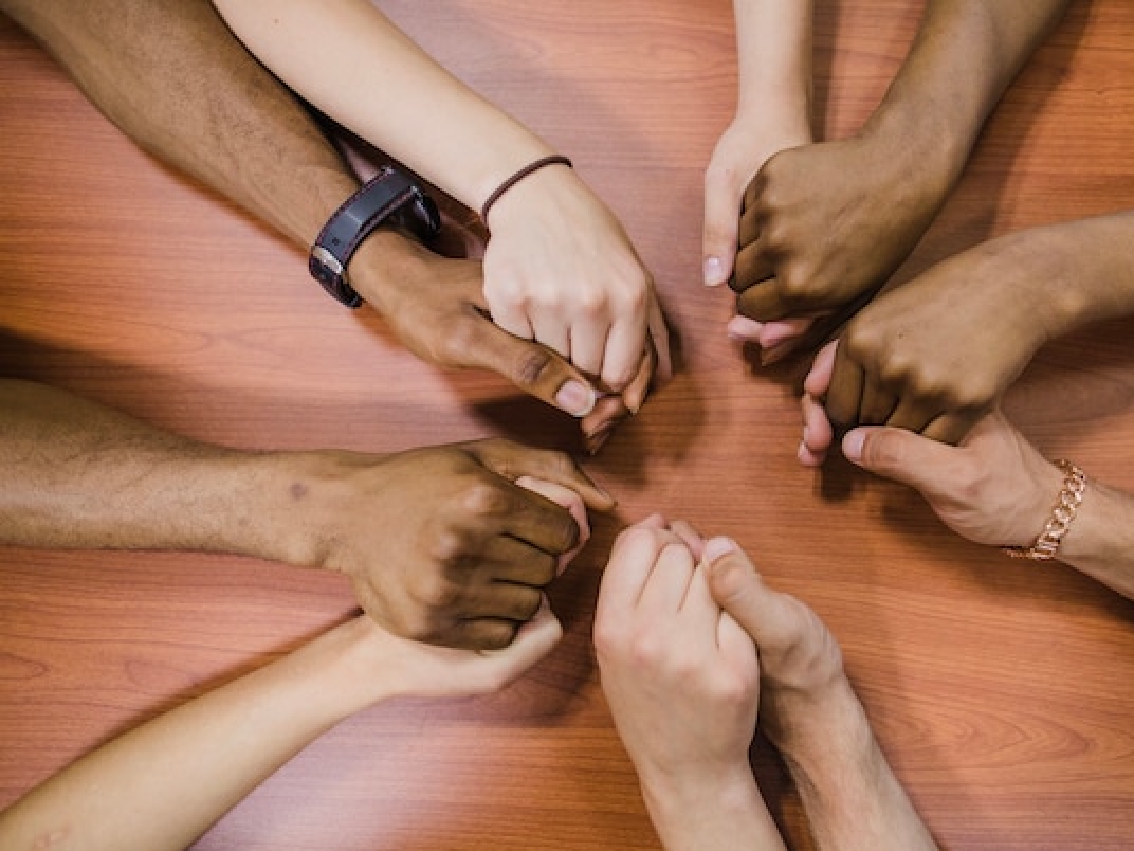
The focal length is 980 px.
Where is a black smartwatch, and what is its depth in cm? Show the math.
Position in the image: (364, 223)
Endpoints: (314, 278), (413, 180)
Span in pixels = √((413 − 314)² + (278 − 180)²) = 139 px
Physical span ≈ 7.0 cm
Depth = focal length × physical span ÷ span in pixels = 980 × 7.0 ÷ 139 = 49.4 cm
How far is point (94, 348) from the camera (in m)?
0.524
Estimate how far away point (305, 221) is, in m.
0.501
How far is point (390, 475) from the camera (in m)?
0.464
